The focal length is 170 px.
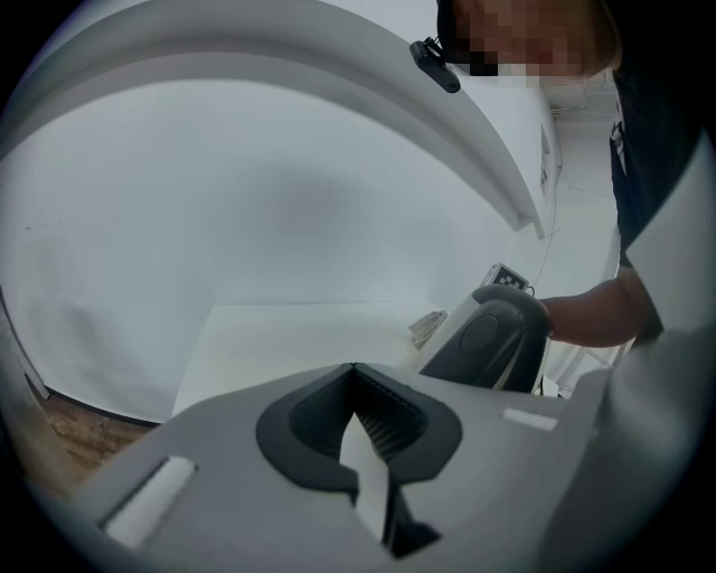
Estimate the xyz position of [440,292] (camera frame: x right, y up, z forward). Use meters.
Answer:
(0.400, -0.039, 0.770)

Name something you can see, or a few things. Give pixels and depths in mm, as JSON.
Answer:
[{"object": "kettle", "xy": [493, 341], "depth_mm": 78}]

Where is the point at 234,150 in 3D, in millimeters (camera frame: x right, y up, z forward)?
(-269, 294, 261)

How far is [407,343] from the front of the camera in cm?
40.7

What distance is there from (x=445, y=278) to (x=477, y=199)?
0.404 meters

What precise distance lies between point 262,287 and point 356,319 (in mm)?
268

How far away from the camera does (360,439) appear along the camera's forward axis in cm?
17.5

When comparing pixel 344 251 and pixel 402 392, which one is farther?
pixel 344 251

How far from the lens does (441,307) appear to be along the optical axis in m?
0.830

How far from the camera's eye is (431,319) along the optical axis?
31.1cm

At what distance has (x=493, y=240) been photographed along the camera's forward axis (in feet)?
2.795

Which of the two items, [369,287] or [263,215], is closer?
[263,215]

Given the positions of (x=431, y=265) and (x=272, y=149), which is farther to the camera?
(x=431, y=265)

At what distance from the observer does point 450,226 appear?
2.049 ft

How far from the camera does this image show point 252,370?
23.7 cm

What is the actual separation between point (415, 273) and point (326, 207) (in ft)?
1.362

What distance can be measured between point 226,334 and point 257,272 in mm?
167

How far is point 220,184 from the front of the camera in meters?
0.278
